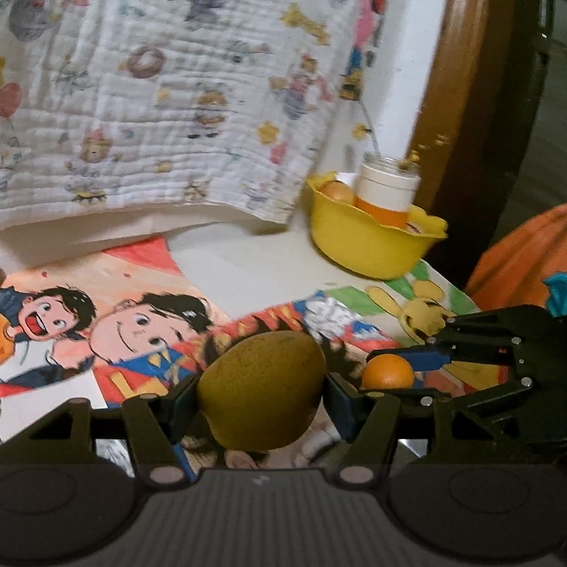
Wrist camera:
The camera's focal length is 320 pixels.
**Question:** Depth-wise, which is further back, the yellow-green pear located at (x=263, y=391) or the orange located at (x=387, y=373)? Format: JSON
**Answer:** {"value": "orange"}

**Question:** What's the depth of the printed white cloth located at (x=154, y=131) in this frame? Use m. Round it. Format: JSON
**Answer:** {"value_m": 0.27}

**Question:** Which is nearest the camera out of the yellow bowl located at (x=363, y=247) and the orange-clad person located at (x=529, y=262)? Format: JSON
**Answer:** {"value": "yellow bowl"}

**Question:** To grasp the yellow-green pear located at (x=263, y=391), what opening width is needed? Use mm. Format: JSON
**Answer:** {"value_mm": 57}

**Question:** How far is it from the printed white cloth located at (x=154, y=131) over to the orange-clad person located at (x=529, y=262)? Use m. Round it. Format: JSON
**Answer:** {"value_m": 0.73}

